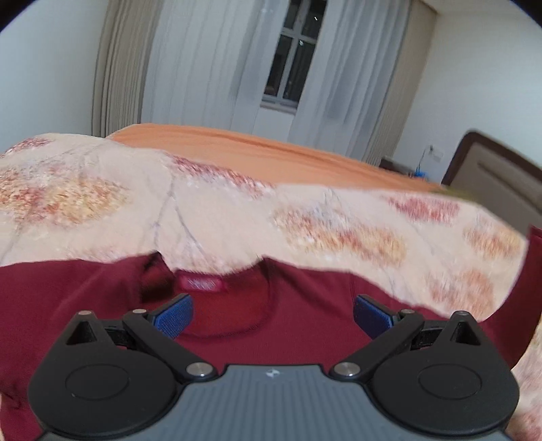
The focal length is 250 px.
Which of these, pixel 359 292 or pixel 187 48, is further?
pixel 187 48

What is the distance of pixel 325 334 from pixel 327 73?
244.4 centimetres

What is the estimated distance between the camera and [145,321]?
8.3 cm

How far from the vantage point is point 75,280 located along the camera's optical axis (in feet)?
0.671

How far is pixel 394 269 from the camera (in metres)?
0.395

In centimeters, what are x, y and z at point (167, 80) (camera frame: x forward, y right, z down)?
(184.5, -96.4, -140.7)

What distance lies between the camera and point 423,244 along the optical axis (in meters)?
0.495

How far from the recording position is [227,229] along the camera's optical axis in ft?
1.169

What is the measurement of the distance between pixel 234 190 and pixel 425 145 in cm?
236.7

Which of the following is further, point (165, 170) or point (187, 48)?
point (187, 48)

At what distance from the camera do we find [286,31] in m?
2.300

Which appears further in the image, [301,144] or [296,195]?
[301,144]

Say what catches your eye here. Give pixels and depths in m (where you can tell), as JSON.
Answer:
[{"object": "window", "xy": [291, 57]}, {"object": "raised sleeve", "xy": [534, 257]}, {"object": "floral quilt", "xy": [236, 217], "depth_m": 0.380}, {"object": "dark red long-sleeved shirt", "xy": [305, 315], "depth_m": 0.279}, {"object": "bedside stand", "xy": [399, 167], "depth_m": 2.019}, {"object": "orange sheet", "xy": [271, 152], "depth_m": 1.072}]

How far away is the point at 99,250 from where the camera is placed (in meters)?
0.255

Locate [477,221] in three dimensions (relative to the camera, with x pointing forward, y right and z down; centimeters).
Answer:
(57.7, 62.4, -3.8)

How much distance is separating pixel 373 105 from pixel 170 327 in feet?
9.025

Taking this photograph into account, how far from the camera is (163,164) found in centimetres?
41.8

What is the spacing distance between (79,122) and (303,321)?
2.447m
